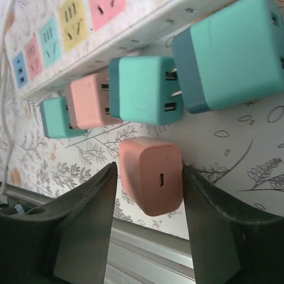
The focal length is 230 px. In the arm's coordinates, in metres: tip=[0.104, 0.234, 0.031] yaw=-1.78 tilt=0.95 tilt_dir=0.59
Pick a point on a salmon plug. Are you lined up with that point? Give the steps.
Salmon plug: pixel (154, 178)
Going straight down, the gripper lands at: (149, 171)
Gap right in the image ≈ 0.016 m
Gap up in the image ≈ 0.003 m
Image right, in the arm's axes = (cos(yaw), sin(yaw)) = (cos(-1.78), sin(-1.78)) = (-0.208, -0.978)
Image up, in the arm's axes = (-sin(yaw), cos(yaw)) = (0.978, -0.208)
Move = gap right * image right + gap up * image up = 0.016 * (-0.208, -0.978) + 0.003 * (0.978, -0.208) = (0.000, -0.016) m
Target = tip + move = (0.104, 0.234) + (0.000, -0.016) = (0.104, 0.218) m
Distance to move = sqrt(0.000^2 + (-0.016)^2) = 0.016 m
Lined up (within 0.02 m)? 0.016 < 0.02, so yes
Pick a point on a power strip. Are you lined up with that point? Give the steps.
Power strip: pixel (140, 24)
Going straight down, the gripper lands at: (149, 171)
Gap right in the image ≈ -0.003 m
Gap up in the image ≈ 0.085 m
Image right, in the arm's axes = (cos(yaw), sin(yaw)) = (cos(-1.78), sin(-1.78)) = (-0.208, -0.978)
Image up, in the arm's axes = (-sin(yaw), cos(yaw)) = (0.978, -0.208)
Move = gap right * image right + gap up * image up = -0.003 * (-0.208, -0.978) + 0.085 * (0.978, -0.208) = (0.084, -0.015) m
Target = tip + move = (0.104, 0.234) + (0.084, -0.015) = (0.188, 0.219) m
Distance to move = sqrt(0.084^2 + (-0.015)^2) = 0.085 m
Lined up (within 0.02 m)? 0.085 >= 0.02, so no
